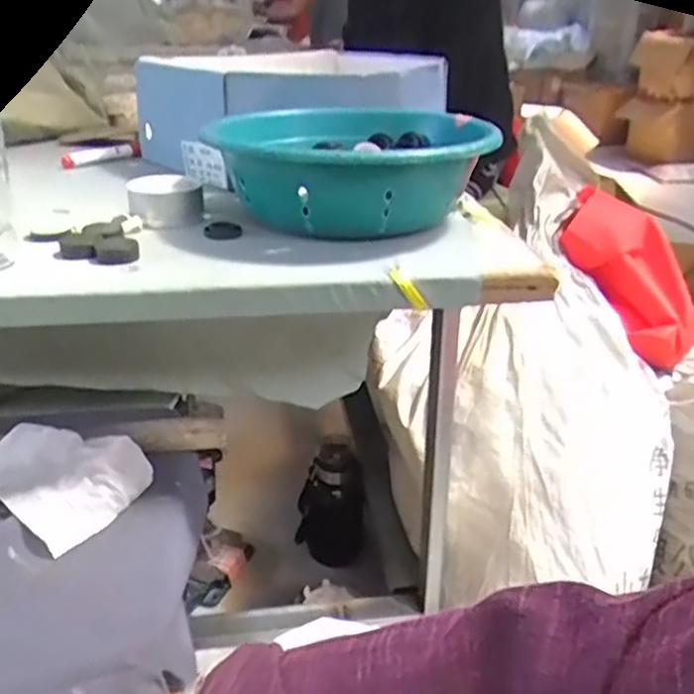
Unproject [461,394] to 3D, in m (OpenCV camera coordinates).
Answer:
(0.138, 0.057, 0.859)

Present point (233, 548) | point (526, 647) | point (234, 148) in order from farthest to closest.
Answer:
point (233, 548) → point (234, 148) → point (526, 647)

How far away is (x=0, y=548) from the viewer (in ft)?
1.731

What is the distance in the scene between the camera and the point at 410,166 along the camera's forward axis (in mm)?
547

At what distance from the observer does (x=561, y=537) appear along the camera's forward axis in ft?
2.705

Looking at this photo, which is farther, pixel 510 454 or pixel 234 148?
pixel 510 454

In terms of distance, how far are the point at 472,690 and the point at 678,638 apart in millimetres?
99

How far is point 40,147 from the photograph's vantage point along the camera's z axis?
1.023 meters

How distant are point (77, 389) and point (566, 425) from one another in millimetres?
536

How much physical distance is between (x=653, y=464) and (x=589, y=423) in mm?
110

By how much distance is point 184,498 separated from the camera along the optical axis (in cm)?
59.9

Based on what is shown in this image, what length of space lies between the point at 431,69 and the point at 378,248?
1.378ft

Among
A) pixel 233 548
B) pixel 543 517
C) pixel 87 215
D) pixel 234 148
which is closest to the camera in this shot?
pixel 234 148

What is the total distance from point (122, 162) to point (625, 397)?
69.5 cm

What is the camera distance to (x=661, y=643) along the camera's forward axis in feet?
0.837

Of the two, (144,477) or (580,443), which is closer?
(144,477)

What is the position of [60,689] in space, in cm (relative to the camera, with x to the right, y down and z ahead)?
(-17.1, 20.5, 42.5)

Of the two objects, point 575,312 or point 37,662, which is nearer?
point 37,662

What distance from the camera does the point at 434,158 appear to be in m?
0.546

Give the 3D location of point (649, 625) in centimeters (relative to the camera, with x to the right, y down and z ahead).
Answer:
(11.3, 10.4, 26.6)

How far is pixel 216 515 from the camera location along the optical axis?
48.97 inches

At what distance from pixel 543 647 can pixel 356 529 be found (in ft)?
3.096

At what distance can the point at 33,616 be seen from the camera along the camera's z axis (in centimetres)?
47.5
